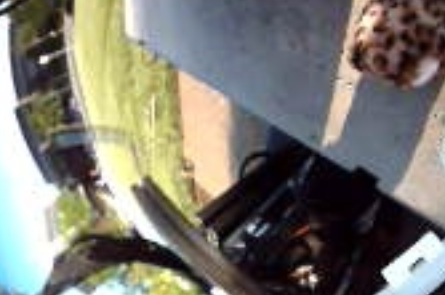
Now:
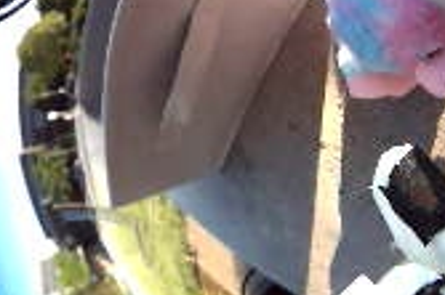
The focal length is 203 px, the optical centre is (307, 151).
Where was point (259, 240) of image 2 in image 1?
[272, 65]
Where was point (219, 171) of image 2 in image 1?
out of view
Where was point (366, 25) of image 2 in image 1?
moved
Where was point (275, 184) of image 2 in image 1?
out of view
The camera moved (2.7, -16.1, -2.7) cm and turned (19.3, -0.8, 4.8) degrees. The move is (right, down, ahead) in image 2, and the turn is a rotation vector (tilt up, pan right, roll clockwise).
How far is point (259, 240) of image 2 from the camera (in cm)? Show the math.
Match in image 1: (272, 65)
Lens distortion: too large to triangulate
Estimated depth ~ 30.1 cm
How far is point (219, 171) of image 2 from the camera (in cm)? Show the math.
Match in image 1: out of view, so can't triangulate
Estimated depth ~ 30.1 cm
